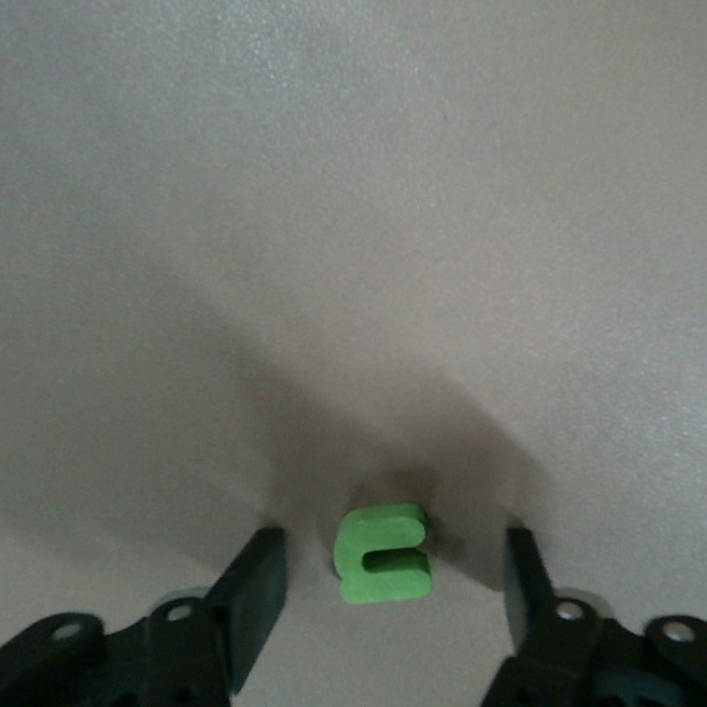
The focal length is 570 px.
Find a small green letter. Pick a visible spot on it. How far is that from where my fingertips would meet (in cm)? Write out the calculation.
Where the fingertips would meet: at (394, 575), depth: about 16.4 cm
Small green letter: at (382, 566), depth: about 14.4 cm
Forward = object depth - fingertip depth = 14.4 - 16.4 = -2.0 cm
Right of the fingertips: about -0.2 cm
Down from the fingertips: about -1.0 cm
Distance = sqrt(forward^2 + right^2 + down^2) = sqrt((-2.0)^2 + (-0.2)^2 + (-1.0)^2) = 2.2 cm
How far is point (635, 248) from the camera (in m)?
0.137
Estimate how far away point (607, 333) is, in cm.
14.1
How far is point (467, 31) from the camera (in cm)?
12.8
